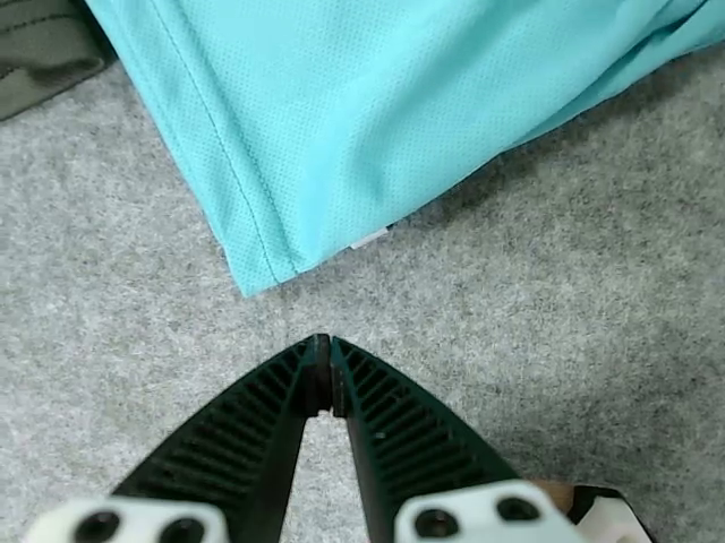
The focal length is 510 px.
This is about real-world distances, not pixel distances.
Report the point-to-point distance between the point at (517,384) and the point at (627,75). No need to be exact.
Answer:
10 centimetres or so.
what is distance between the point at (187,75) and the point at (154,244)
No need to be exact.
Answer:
I'd say 6 centimetres.
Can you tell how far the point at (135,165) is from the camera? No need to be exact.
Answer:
About 18 centimetres from the camera.
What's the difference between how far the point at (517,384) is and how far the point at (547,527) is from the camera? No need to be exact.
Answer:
11 centimetres, approximately.
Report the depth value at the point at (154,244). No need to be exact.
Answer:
The depth is 18 centimetres.
